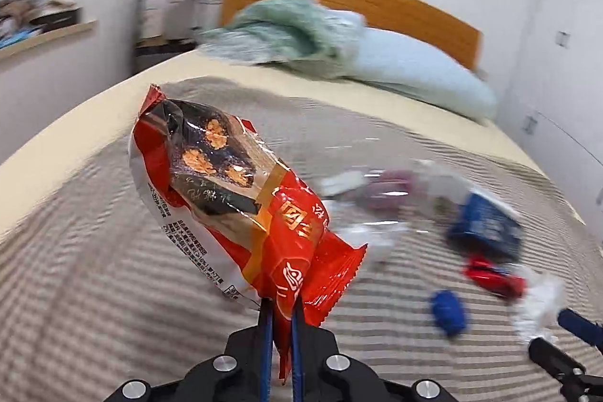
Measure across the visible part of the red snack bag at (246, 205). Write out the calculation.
Actual size ≈ 5.8 cm
Edges: (190, 258), (287, 167)
Size in pixels = √((287 - 190)² + (258 - 167)²) = 133 px
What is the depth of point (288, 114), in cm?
57.4
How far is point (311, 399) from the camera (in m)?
0.062
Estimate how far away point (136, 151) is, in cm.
10.2
